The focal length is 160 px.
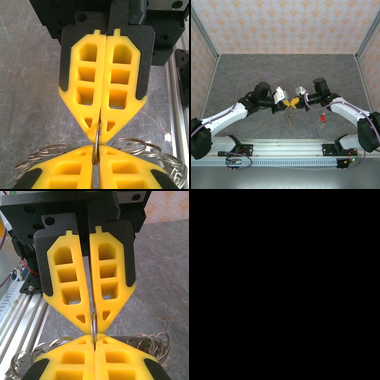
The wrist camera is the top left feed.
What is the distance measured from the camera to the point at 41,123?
0.920 feet

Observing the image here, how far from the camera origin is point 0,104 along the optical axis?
0.293 metres

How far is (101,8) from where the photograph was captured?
0.306ft

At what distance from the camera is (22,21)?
0.455 metres

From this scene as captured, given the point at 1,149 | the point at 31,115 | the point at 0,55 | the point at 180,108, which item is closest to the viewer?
the point at 1,149

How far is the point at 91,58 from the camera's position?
9.7 cm

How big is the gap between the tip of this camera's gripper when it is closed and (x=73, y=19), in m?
0.089

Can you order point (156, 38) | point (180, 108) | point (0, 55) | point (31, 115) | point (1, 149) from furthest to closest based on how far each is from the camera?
point (0, 55)
point (180, 108)
point (31, 115)
point (1, 149)
point (156, 38)

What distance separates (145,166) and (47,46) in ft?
1.308

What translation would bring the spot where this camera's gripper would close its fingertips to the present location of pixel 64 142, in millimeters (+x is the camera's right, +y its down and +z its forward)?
(-52, 47, 172)

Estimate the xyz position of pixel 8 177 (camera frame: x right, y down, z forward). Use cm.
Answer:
(-12.8, 12.3, 22.6)

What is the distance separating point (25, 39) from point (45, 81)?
158mm

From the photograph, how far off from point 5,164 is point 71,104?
0.216 meters

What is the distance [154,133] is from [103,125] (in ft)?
0.792

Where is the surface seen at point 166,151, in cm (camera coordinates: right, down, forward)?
(12.9, 10.1, 27.6)

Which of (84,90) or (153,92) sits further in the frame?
(153,92)

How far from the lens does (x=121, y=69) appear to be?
8.5 centimetres

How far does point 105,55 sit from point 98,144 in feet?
0.166

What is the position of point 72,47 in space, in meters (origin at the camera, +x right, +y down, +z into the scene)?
(-0.013, -0.027, 0.090)

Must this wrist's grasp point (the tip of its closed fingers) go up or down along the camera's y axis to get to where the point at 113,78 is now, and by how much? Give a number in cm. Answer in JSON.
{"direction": "up", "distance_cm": 4.4}

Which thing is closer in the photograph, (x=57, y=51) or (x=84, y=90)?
(x=84, y=90)

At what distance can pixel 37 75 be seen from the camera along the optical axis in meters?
0.343

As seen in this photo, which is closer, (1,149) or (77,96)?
(77,96)

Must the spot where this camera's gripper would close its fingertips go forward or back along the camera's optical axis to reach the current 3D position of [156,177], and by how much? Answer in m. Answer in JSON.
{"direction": "back", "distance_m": 0.035}

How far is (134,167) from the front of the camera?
6.7 cm

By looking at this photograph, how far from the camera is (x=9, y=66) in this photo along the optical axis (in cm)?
35.0

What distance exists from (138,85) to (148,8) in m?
0.056
